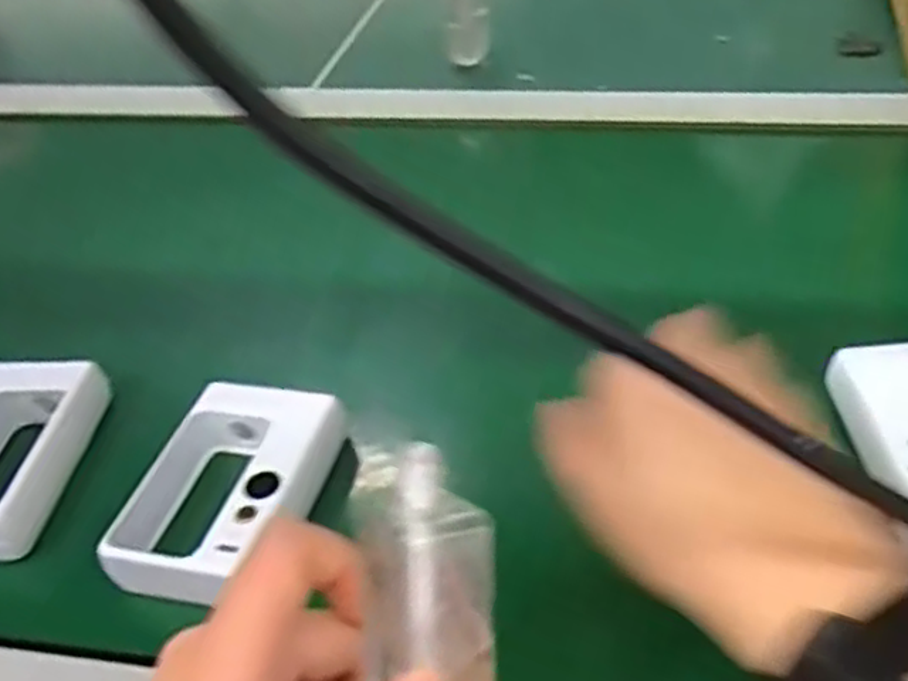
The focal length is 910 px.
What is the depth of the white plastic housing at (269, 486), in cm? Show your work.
Endpoints: (296, 391), (153, 597)
True span ~ 10.5 cm
Apparent span = sqrt((296 - 153)**2 + (597 - 391)**2) = 251 px
Depth = focal length * true span / apparent span = 910 * 10.5 / 251 = 38.1 cm
